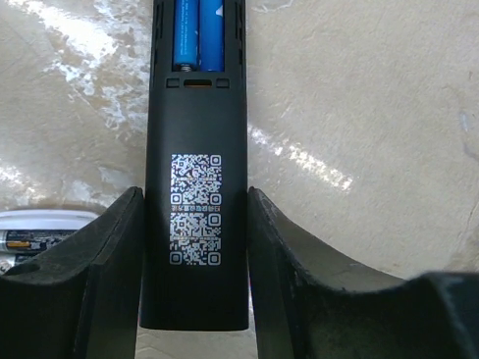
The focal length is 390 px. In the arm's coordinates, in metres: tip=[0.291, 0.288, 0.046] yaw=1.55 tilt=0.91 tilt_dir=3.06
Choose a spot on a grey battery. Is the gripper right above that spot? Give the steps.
Grey battery: at (8, 240)
Where the gripper would land: (196, 197)
Error right in the picture ~ -0.079 m
Error up in the picture ~ -0.019 m
Picture right, in the arm's axes = (cos(yaw), sin(yaw)) = (cos(1.55), sin(1.55)) = (0.021, 1.000)
Picture up, in the arm's axes = (-sin(yaw), cos(yaw)) = (-1.000, 0.021)
Move = error right * picture right + error up * picture up = -0.079 * (0.021, 1.000) + (-0.019) * (-1.000, 0.021) = (0.017, -0.079) m
Target = tip + move = (0.291, 0.288) + (0.017, -0.079) = (0.308, 0.209) m
Length of the move = sqrt(0.017**2 + (-0.079)**2) = 0.081 m
Lined up (within 0.02 m)? 0.081 >= 0.02, so no
